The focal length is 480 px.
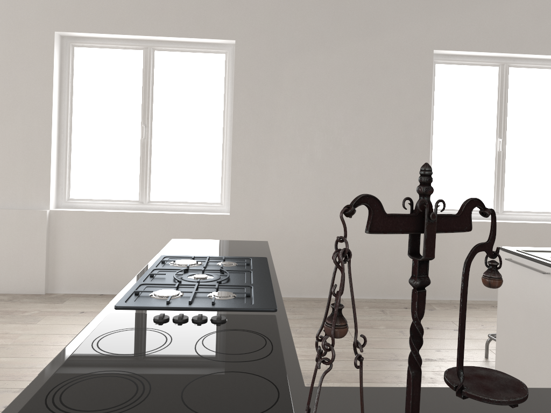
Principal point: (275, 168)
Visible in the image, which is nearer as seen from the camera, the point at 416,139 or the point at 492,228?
the point at 492,228

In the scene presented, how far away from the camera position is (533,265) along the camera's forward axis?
262 cm

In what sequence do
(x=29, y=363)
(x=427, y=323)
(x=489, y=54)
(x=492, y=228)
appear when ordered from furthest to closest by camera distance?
(x=489, y=54) > (x=427, y=323) > (x=29, y=363) > (x=492, y=228)

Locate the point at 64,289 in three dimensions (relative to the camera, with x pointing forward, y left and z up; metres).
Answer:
(4.74, 2.11, -1.20)

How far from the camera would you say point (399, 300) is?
4.87 metres

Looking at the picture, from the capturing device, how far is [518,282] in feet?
9.06

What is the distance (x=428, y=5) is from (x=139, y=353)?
4740mm

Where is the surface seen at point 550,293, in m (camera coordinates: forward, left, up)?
(2.47, -1.43, -0.65)

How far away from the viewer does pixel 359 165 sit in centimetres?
490

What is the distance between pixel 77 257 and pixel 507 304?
3.86 meters

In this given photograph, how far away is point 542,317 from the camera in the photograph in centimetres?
253

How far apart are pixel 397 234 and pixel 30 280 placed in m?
3.69

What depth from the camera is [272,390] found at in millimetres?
978

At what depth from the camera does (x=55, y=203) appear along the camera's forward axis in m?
4.86

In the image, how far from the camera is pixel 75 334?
364 centimetres

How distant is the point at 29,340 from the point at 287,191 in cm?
257

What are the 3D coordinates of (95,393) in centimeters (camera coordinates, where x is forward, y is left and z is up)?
(94, 36, -45)

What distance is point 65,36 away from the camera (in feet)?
16.0

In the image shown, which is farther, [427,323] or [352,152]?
[352,152]

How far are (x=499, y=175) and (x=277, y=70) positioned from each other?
2653 mm

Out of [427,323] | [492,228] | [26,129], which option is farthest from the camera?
[26,129]

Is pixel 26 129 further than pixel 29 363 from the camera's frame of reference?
Yes

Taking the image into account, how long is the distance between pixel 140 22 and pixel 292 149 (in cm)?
198
